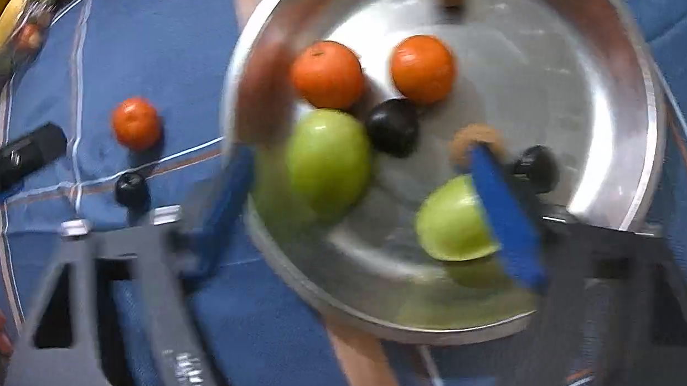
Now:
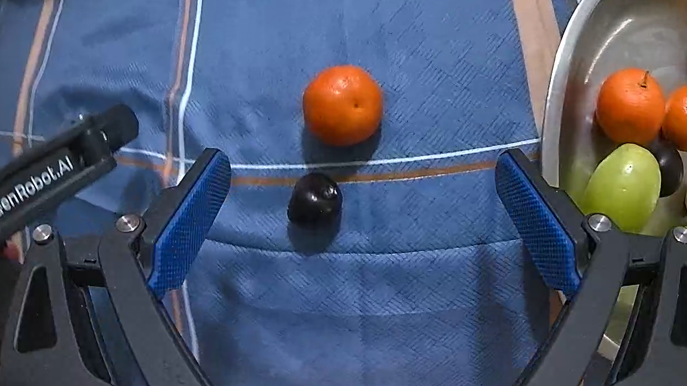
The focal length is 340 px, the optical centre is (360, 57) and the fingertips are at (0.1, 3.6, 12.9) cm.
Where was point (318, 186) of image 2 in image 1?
[128, 178]
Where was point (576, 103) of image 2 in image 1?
[289, 86]
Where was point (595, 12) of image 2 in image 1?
[284, 6]
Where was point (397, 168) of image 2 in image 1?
[173, 161]
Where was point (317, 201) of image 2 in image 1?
[127, 188]
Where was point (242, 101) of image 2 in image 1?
[103, 137]
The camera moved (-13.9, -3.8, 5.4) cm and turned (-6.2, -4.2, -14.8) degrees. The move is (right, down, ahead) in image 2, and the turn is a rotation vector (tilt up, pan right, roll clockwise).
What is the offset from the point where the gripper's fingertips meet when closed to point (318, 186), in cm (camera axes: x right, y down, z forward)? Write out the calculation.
Same point in image 1: (128, 178)
Lens distortion: too large to triangulate
Estimated depth: about 14.1 cm
Right of the camera: about -1.9 cm
Down from the camera: about 5.7 cm
Offset = (right, down, depth) - fingertips = (-1.9, 5.7, 14.1) - (0.1, 3.6, 12.9) = (-2.0, 2.1, 1.2) cm
Between the fingers? no
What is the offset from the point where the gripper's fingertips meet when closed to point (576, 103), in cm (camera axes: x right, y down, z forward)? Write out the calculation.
Same point in image 1: (289, 86)
Lens distortion: too large to triangulate
Estimated depth: about 14.6 cm
Right of the camera: about 10.9 cm
Down from the camera: about 2.3 cm
Offset = (right, down, depth) - fingertips = (10.9, 2.3, 14.6) - (0.1, 3.6, 12.9) = (10.8, -1.3, 1.7) cm
Between the fingers? no
